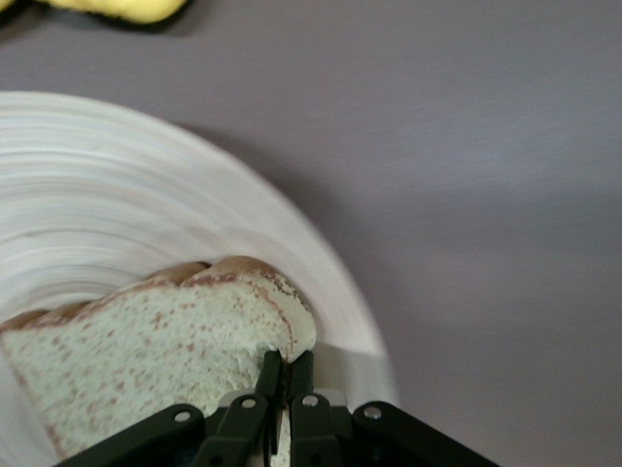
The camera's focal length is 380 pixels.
Could you estimate how far the point at (77, 357) is from the camera in inches? Answer: 6.5 inches
Could you estimate how far the point at (411, 23) is from the camera in inches? Answer: 7.0 inches
Could you estimate how far the point at (603, 34) is from the camera in inches? Answer: 7.1 inches
Could you estimate how far the point at (359, 338) is from the camera in inches? Answer: 7.5 inches
Could you estimate how far the point at (466, 273) is from the camera in inches? Answer: 7.8 inches
